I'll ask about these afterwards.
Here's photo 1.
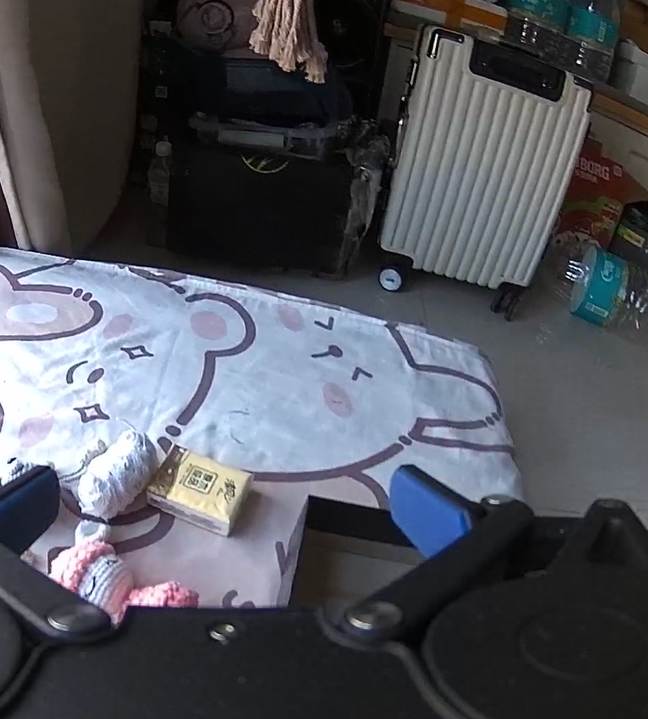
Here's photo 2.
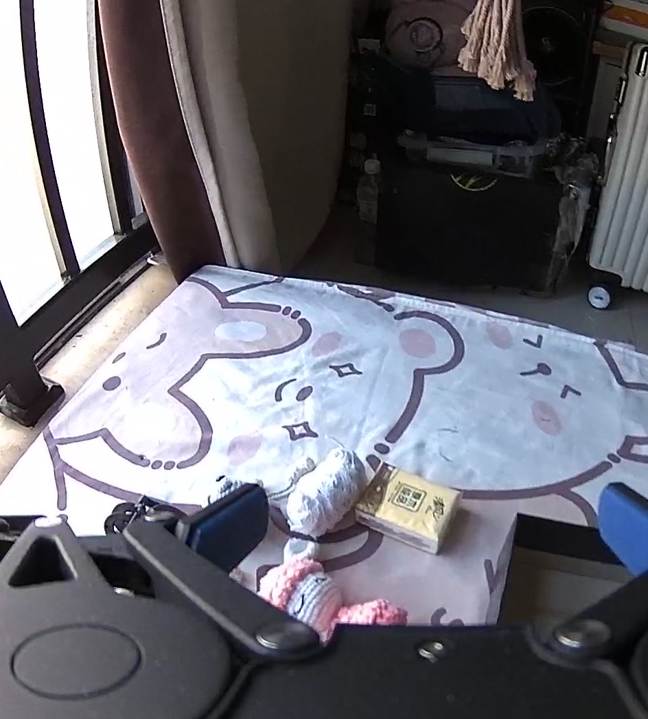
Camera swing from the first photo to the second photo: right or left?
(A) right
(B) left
(B) left
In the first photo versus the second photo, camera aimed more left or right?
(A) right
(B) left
(A) right
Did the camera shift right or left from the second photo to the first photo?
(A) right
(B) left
(A) right
